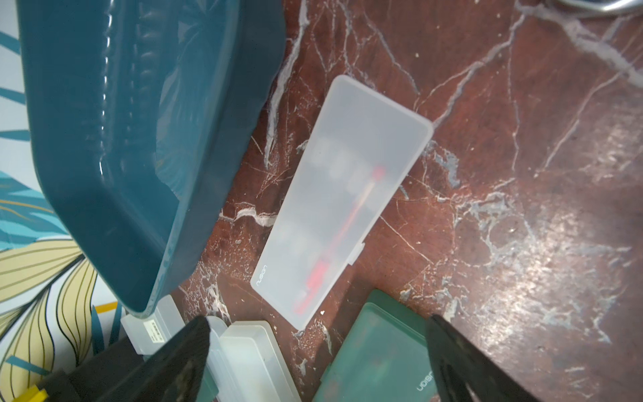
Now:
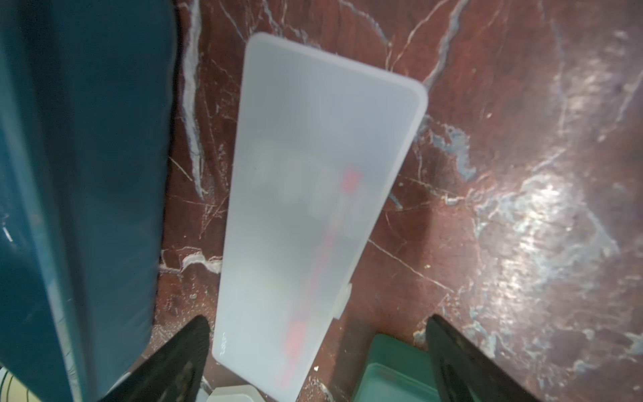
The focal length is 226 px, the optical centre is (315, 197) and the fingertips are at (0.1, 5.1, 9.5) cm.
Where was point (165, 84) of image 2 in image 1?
[268, 88]
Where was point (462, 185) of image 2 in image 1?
[450, 190]
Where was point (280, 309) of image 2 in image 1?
[308, 257]
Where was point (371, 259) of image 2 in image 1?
[380, 231]
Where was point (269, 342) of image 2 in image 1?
[294, 280]
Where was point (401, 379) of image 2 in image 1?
[387, 315]
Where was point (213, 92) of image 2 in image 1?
[295, 98]
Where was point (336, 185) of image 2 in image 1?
[366, 175]
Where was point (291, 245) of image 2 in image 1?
[326, 211]
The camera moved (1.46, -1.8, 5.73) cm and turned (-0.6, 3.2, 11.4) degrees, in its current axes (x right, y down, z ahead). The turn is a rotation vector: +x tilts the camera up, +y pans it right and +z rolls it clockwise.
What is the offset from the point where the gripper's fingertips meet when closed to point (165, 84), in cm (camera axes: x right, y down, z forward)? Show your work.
Same point in image 1: (268, 88)
Lens distortion: small
Without the rotation = (268, 88) rotated by (0.6, -3.2, -11.4) degrees = (233, 96)
Shift in x = 233 - 165 = 68 px
Pixels from centre = 233 - 315 = -82 px
Depth = (focal length * move right - pixels from centre * move ahead) / shift = (226 * 1.46 - (-82) * 5.73) / 68 = (329.96 - (-469.86)) / 68 = 799.82 / 68 = 11.8 cm
Right of the camera: about -7.8 cm
Down from the camera: about -5.5 cm
From the fingertips = (right, down, depth) - fingertips = (-7.8, -5.5, 11.8) - (0.1, 5.1, 9.5) = (-7.9, -10.6, 2.3) cm
Between the fingers? no
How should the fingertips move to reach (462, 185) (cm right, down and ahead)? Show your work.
Same point in image 1: (450, 190)
Lens distortion: small
Without the rotation = (450, 190) rotated by (0.6, -3.2, -11.4) degrees = (429, 163)
Shift in x = 429 - 462 = -33 px
Pixels from centre = 429 - 315 = 114 px
Depth = (focal length * move right - pixels from centre * move ahead) / shift = (226 * 1.46 - 114 * 5.73) / (-33) = (329.96 - 653.22) / (-33) = -323.26 / (-33) = 9.8 cm
Right of the camera = (x - centre x) * depth / focal length = (462 - 315) * 9.8 / 226 = 6.4 cm
Down from the camera = (y - centre y) * depth / focal length = (185 - 197) * 9.8 / 226 = -0.5 cm
From the fingertips = (right, down, depth) - fingertips = (6.4, -0.5, 9.8) - (0.1, 5.1, 9.5) = (6.3, -5.6, 0.3) cm
Between the fingers? no
